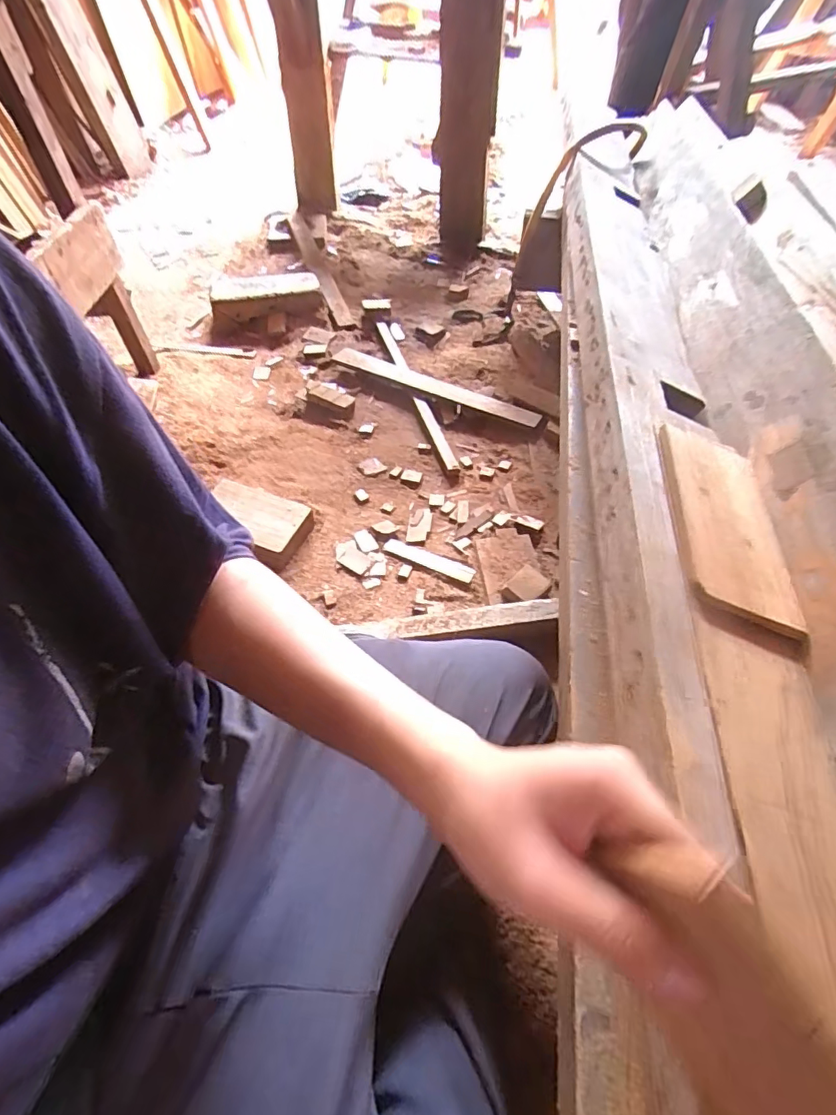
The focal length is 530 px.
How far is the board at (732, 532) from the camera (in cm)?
47.7
